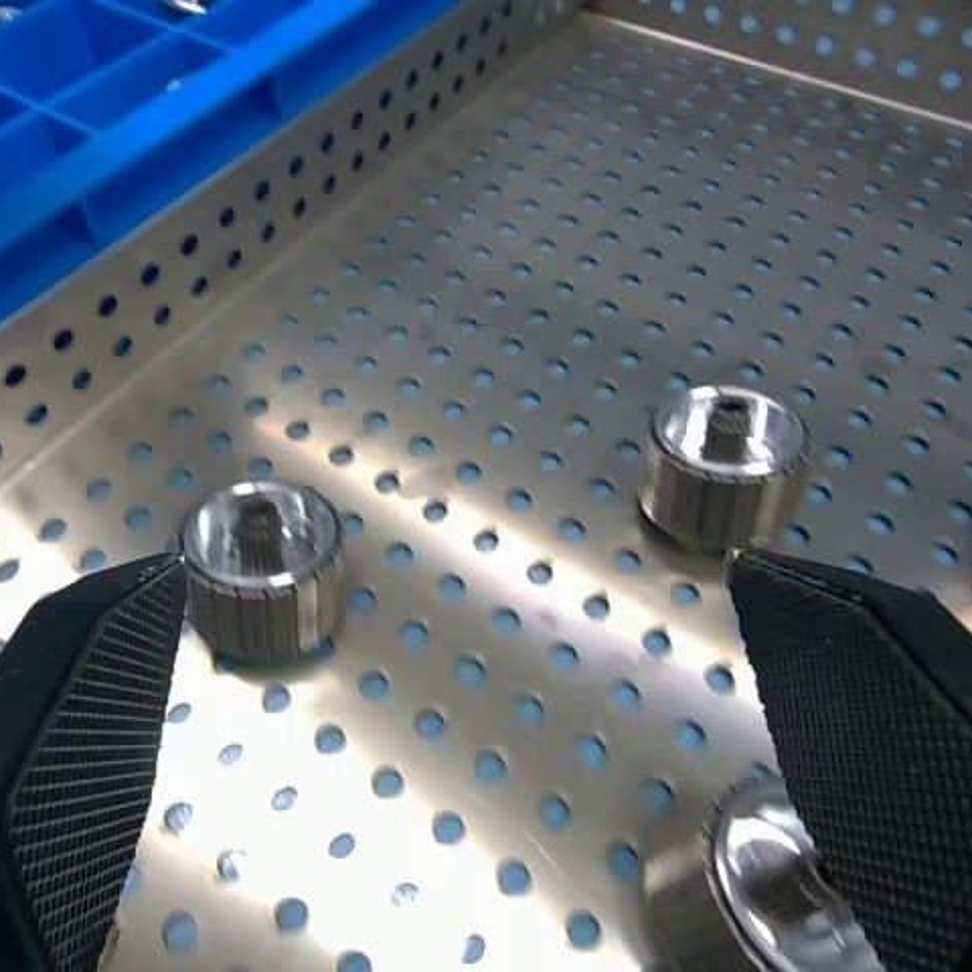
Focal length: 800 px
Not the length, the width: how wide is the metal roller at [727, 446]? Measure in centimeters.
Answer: 3.7 centimeters
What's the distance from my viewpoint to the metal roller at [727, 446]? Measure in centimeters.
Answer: 20.4 centimeters
